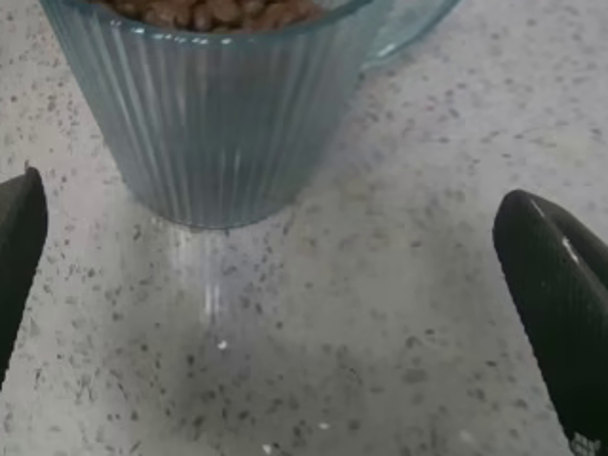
Compute the norm of the vector from the cup at <223, 73> to the surface at <230, 360>. No need to be exact. Don't use digits.
Answer:
ten centimetres
From the camera's point of view, is the cup at <223, 73> or the surface at <502, 16> farther away?
Answer:
the surface at <502, 16>
What distance separates the surface at <209, 63> from the surface at <181, 257>? No need to be exact. Don't use digits.
Answer:
ten centimetres
Give the depth of the surface at <246, 441> relative to the camera. No need to be exact. Don't use digits.
Answer:
eighteen centimetres
What is the distance between the camera and the surface at <411, 447>? No need to be exact. Don't use digits.
Answer:
nineteen centimetres
How far from the surface at <411, 447> is the surface at <246, 441>? No need to be exact. Don't use digits.
Answer:
five centimetres
